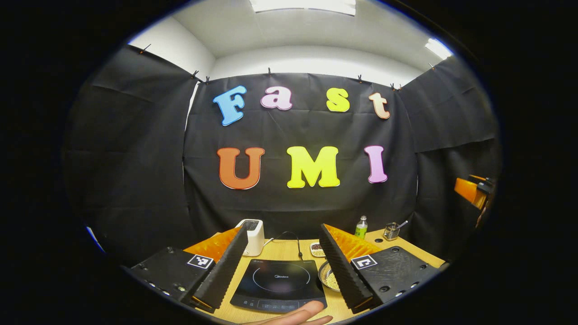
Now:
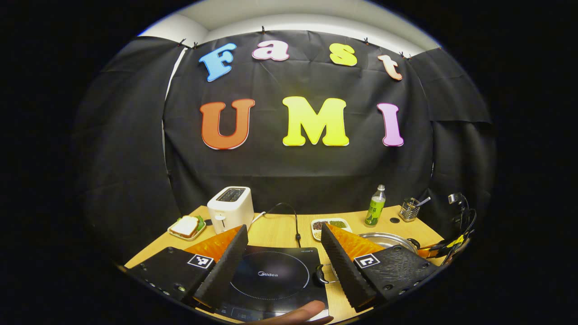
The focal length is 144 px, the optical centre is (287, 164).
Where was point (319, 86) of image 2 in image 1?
[316, 136]
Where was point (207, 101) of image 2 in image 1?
[223, 145]
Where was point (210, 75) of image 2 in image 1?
[225, 119]
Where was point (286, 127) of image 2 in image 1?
[289, 173]
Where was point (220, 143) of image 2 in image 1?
[236, 184]
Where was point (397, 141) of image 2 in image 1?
[381, 178]
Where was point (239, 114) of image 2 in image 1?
[252, 161]
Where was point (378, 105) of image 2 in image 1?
[365, 149]
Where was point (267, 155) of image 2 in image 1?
[274, 195]
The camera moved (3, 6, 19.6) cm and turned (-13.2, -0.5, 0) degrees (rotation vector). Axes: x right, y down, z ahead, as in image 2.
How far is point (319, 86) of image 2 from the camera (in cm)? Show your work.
Same point in image 1: (316, 136)
Lens distortion: too large to triangulate
Estimated depth ≈ 68.0 cm
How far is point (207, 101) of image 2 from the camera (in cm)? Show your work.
Same point in image 1: (223, 145)
Lens distortion: too large to triangulate
Estimated depth ≈ 66.6 cm
